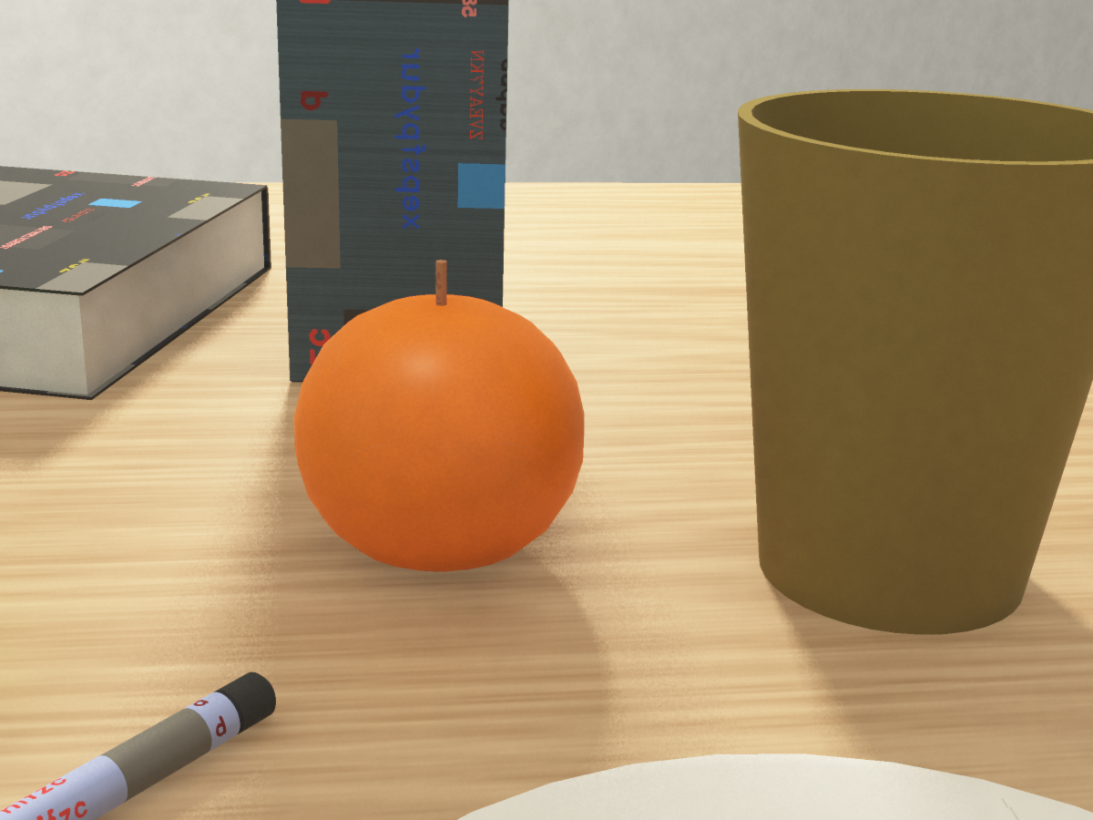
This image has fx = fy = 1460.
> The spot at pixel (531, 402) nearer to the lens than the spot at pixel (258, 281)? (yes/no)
yes
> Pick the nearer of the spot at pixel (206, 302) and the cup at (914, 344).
the cup at (914, 344)
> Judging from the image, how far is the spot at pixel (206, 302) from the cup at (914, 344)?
approximately 0.308 meters
